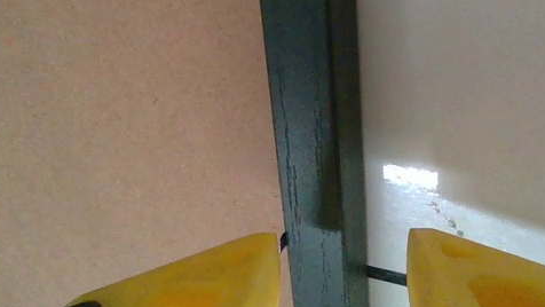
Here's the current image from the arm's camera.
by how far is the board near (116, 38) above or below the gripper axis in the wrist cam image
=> Up: 1.1 inches
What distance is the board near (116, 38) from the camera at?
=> About 5.0 inches
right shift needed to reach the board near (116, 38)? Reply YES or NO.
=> NO
